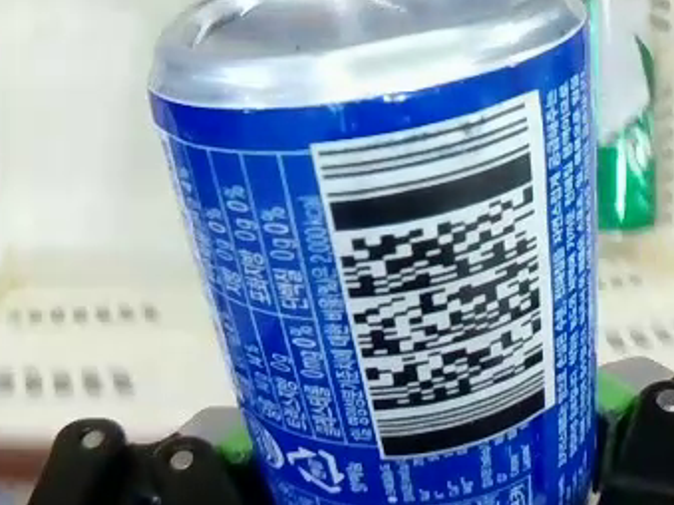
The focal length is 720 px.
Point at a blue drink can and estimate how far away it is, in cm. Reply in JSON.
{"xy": [372, 120], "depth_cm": 7.5}
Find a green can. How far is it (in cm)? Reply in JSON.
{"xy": [625, 78], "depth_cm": 36.6}
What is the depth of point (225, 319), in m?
0.093
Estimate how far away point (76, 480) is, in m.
0.096
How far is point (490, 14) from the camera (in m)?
0.080
